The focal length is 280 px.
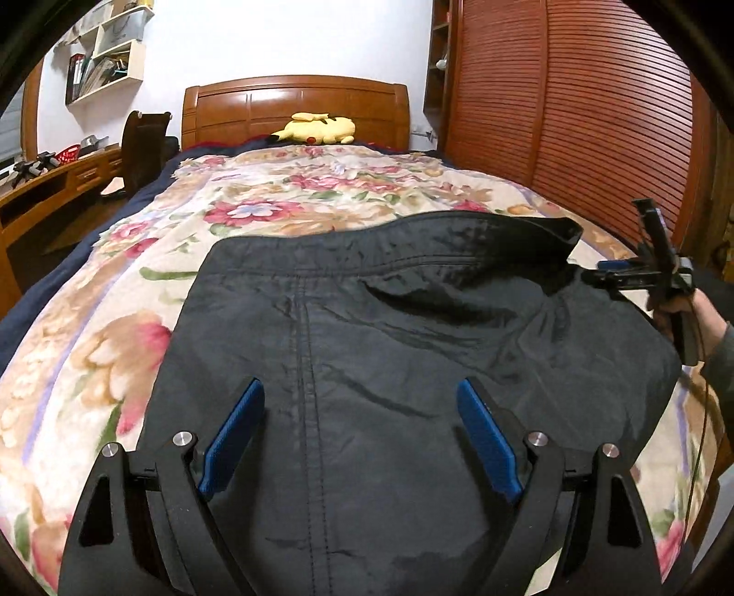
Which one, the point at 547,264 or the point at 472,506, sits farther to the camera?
the point at 547,264

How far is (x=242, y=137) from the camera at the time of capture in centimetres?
128.8

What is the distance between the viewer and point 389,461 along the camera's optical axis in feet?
0.352

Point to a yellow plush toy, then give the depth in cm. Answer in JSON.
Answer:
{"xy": [317, 129], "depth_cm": 125.0}

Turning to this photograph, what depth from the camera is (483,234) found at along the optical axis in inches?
7.86

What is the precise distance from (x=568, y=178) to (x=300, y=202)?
2.954 feet

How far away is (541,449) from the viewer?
0.062 meters

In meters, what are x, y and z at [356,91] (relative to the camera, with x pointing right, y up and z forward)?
(-0.015, 1.317, 1.354)

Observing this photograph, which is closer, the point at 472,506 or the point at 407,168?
the point at 472,506

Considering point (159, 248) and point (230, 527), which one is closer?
point (230, 527)

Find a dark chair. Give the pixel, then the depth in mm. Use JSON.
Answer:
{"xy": [142, 147], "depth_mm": 739}

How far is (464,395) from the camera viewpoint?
0.340 ft

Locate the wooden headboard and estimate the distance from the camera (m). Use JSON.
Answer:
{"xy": [294, 106], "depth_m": 1.292}

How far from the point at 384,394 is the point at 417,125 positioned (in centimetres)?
198.5

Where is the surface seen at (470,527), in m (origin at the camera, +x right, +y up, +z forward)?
(0.044, -0.085, 0.081)

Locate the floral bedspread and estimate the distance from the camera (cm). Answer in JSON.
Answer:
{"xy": [275, 202], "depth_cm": 56.2}

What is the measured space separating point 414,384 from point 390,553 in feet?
0.292

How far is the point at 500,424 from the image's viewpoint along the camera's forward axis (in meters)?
0.077

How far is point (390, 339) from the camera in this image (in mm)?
175

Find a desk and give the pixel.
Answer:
(46, 184)

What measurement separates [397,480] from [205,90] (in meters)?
1.889

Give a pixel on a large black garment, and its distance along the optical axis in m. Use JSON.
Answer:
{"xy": [390, 344], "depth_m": 0.171}

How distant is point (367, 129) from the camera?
4.842ft
